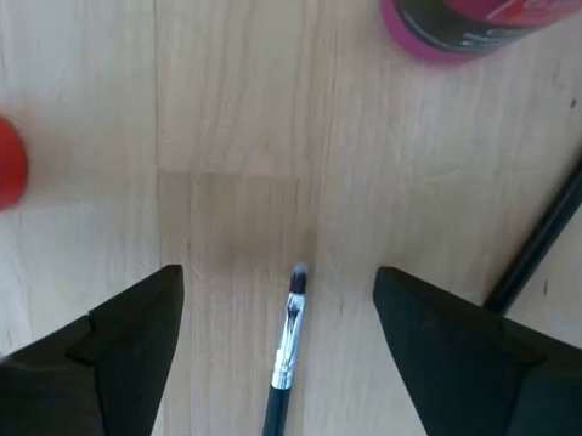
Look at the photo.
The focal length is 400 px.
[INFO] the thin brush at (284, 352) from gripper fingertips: 2.3 cm
